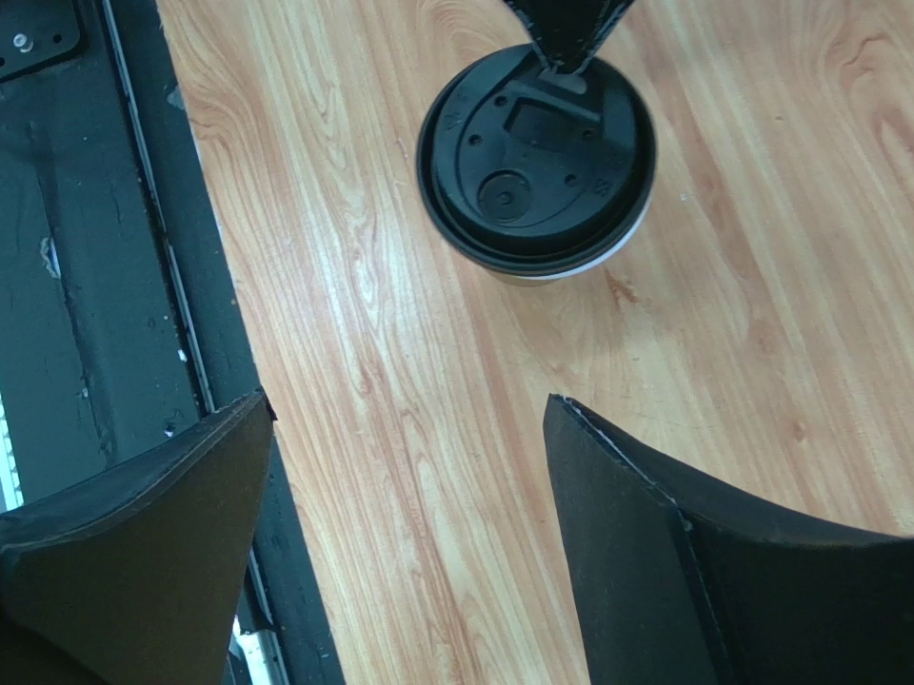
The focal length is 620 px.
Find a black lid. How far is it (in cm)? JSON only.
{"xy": [535, 163], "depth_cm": 22.7}
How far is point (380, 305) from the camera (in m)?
0.34
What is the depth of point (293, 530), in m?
0.34
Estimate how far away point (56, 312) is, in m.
0.36
